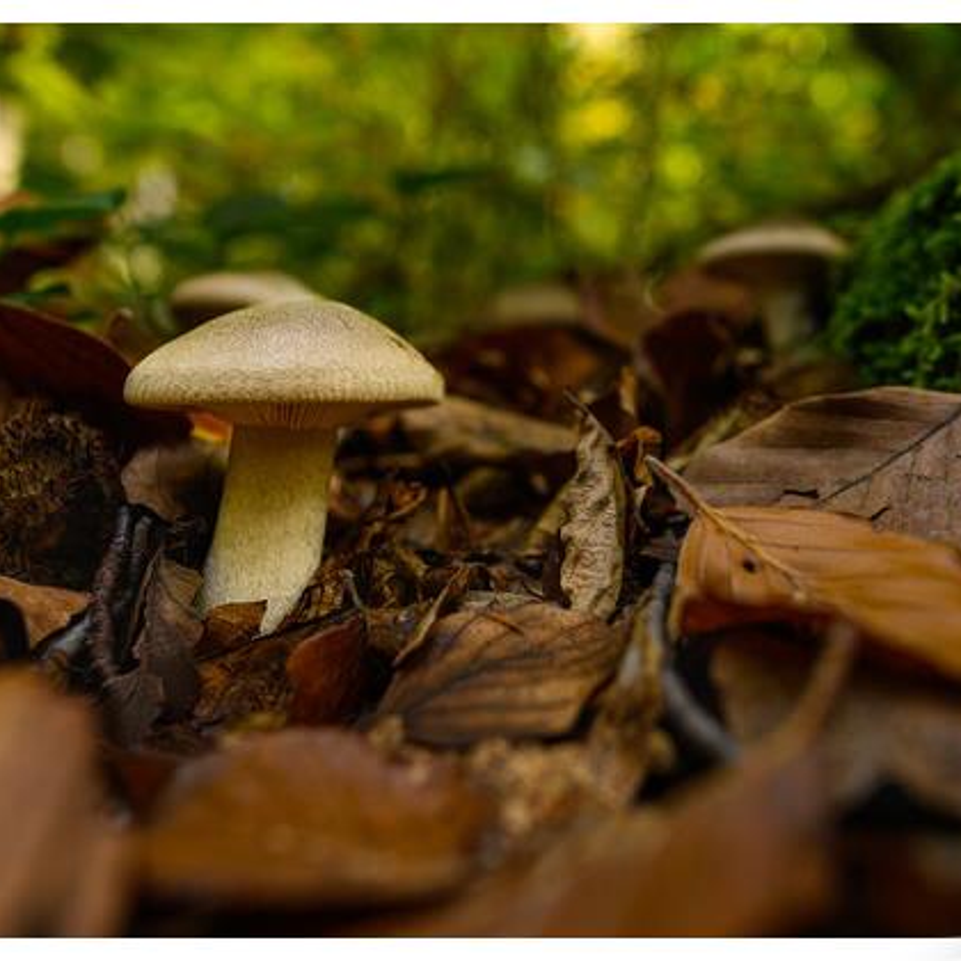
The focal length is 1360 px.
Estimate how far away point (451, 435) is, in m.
0.38
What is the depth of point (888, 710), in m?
0.18
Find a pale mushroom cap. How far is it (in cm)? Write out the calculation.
Position in the image: (287, 367)
Edges: (131, 371), (438, 371)
Size in the image = 438 - 131 = 307 px
Physical size ≈ 5.9 cm
Depth = focal length × physical size / size in the image = 1360 × 5.9 / 307 = 26.1 cm
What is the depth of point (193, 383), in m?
0.26
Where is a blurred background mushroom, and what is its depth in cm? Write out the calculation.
Position in the image: (779, 275)
Edges: (742, 232), (817, 326)
Size in the image = √((817 - 742)² + (326 - 232)²) = 120 px
Physical size ≈ 4.1 cm
Depth = focal length × physical size / size in the image = 1360 × 4.1 / 120 = 46.5 cm
